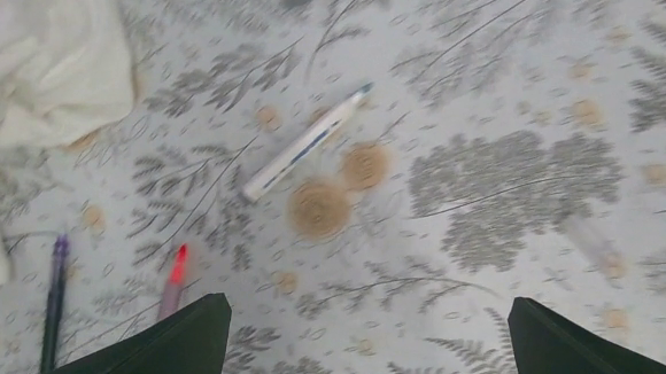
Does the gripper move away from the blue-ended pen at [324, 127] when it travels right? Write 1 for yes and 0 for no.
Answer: 1
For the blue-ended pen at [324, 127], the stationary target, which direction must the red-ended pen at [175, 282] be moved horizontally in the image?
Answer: Right.
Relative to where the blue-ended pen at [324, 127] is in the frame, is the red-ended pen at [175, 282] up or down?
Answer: Down.
